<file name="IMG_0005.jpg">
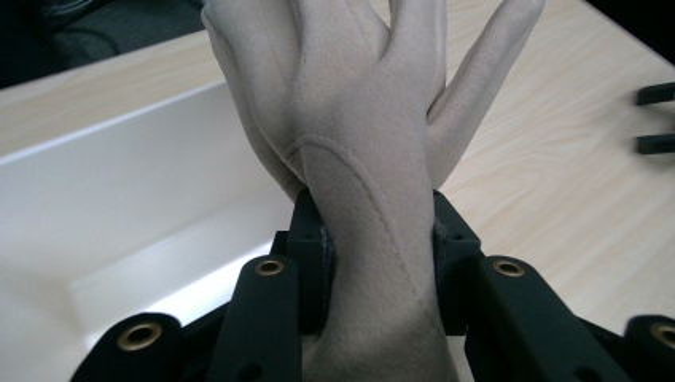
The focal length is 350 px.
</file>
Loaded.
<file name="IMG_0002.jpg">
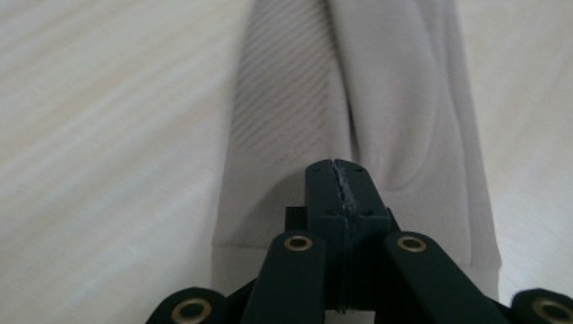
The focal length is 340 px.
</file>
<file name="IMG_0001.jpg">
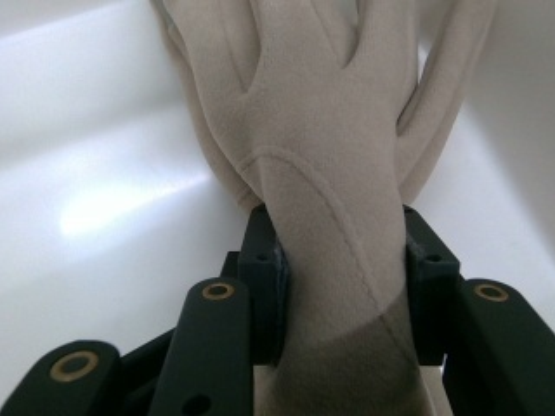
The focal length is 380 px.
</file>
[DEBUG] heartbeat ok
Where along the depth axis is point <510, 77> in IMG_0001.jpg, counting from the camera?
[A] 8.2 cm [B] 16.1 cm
[B] 16.1 cm
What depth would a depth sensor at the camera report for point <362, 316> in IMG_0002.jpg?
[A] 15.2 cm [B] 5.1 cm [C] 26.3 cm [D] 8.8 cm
[D] 8.8 cm
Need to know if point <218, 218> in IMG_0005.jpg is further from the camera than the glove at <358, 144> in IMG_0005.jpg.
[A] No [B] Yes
[B] Yes
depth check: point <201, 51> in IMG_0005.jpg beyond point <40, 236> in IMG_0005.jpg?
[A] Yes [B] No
[A] Yes
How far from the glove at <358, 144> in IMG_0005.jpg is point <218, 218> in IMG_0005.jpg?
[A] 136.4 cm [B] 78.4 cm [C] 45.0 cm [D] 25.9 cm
[D] 25.9 cm
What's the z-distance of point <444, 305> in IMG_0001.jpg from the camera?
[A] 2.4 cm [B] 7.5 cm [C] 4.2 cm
[B] 7.5 cm
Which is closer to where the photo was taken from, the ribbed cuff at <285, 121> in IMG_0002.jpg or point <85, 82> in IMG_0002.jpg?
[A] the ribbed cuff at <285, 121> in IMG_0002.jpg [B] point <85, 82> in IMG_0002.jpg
[A] the ribbed cuff at <285, 121> in IMG_0002.jpg
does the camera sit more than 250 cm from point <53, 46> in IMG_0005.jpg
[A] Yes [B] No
[B] No
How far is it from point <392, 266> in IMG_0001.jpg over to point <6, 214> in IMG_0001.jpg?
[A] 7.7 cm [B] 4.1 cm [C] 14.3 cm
[C] 14.3 cm
